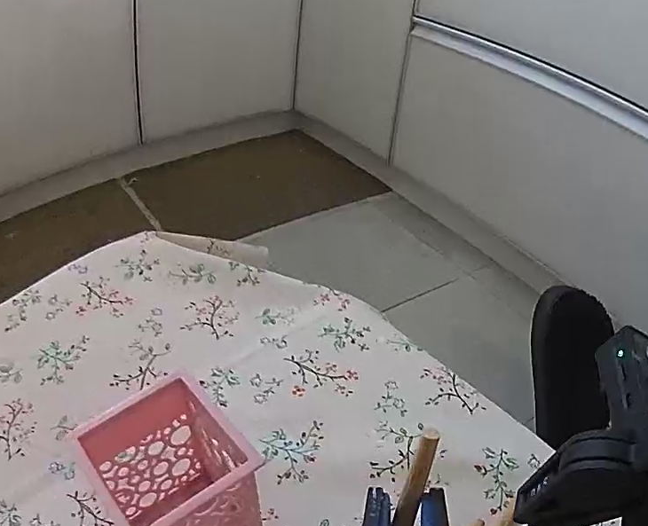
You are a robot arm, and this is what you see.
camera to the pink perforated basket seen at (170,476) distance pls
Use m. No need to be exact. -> 0.30 m
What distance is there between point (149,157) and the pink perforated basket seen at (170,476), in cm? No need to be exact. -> 108 cm
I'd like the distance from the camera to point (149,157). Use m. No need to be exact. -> 1.26 m
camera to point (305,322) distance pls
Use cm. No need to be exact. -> 48 cm
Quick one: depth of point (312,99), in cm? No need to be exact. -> 133 cm
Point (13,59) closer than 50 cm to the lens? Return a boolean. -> false
